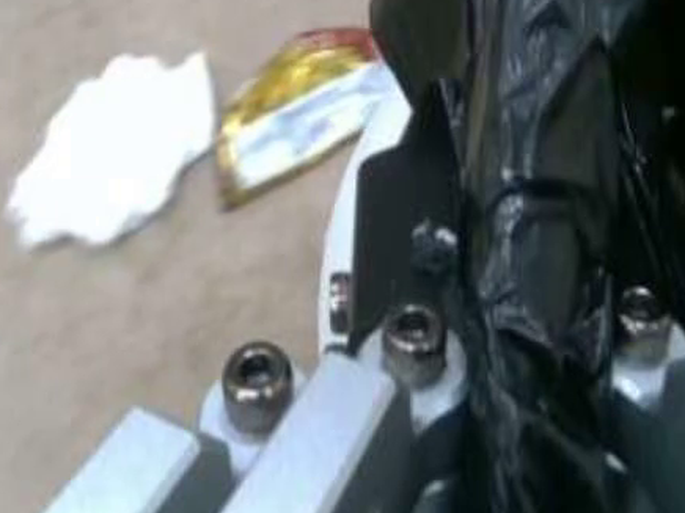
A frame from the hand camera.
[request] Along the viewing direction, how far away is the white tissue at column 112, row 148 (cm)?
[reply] 51.4
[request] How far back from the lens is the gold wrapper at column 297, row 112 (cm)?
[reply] 53.1
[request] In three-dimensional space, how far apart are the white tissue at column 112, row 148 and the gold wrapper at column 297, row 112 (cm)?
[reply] 12.4
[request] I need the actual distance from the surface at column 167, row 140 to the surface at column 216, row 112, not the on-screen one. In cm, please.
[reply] 4.2
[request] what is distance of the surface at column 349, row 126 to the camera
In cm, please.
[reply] 53.7
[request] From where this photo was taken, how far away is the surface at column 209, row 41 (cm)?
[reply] 58.2
